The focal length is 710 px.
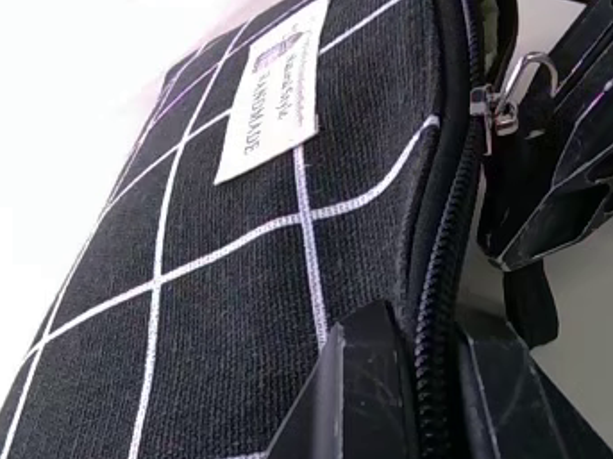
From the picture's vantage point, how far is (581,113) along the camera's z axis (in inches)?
5.10

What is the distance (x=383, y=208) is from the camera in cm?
10.8

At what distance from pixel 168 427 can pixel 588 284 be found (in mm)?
92

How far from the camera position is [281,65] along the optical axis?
0.163m

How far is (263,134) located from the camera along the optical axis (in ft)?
0.477

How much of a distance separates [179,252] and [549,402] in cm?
8.5

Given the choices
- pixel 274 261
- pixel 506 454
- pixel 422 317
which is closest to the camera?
pixel 506 454

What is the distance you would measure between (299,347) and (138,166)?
95 mm

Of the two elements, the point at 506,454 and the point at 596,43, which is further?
the point at 596,43

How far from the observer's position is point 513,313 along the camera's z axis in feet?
0.477

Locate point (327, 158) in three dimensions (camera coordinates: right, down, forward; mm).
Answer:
(4, -12, 127)

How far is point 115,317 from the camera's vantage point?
14.1 cm

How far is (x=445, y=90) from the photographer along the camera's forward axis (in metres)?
0.113

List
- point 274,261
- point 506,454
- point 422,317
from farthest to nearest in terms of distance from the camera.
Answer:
1. point 274,261
2. point 422,317
3. point 506,454

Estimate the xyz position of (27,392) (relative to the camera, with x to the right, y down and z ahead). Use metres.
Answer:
(-0.059, 0.034, 0.150)

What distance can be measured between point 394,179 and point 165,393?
51 millimetres

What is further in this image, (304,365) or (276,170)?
(276,170)

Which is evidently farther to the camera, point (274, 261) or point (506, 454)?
point (274, 261)

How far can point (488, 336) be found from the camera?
7.9cm

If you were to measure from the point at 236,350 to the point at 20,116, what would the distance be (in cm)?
20.1

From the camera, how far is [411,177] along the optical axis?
10.5 centimetres

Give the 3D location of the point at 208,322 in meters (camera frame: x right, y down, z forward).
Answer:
(-0.017, 0.016, 0.121)

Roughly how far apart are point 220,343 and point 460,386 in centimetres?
5.2
